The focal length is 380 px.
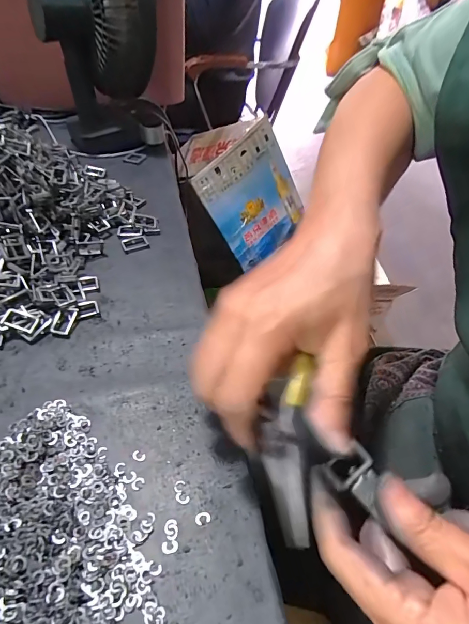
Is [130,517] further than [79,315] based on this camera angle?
No

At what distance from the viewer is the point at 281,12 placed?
5.394 feet

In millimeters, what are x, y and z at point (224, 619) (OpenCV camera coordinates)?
(-5, 148, 167)

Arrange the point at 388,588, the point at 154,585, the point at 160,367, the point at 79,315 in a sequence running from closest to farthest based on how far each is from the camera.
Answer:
1. the point at 388,588
2. the point at 154,585
3. the point at 160,367
4. the point at 79,315

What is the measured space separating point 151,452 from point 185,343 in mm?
93

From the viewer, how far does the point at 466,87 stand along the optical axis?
0.765 feet

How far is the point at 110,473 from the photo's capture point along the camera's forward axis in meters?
0.214

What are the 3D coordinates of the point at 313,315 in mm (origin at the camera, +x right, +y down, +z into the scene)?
(37, 3, 188)

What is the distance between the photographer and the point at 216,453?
22.9 cm

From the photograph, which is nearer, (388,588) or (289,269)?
(388,588)

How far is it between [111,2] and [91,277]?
0.311m

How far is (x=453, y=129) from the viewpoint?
9.45 inches

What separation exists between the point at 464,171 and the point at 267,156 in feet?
1.923

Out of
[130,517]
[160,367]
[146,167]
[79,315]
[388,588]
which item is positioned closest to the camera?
[388,588]

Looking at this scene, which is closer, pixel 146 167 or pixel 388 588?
pixel 388 588

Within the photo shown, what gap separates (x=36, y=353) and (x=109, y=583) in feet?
0.577

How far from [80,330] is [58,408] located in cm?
7.5

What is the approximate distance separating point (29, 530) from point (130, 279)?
22.1 cm

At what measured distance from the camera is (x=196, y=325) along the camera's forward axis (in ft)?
1.015

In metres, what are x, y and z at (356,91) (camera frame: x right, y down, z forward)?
(0.097, -0.177, 0.340)

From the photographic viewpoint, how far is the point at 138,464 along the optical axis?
0.725ft

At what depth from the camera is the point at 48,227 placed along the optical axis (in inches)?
14.13

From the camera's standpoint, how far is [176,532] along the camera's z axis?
7.61 inches
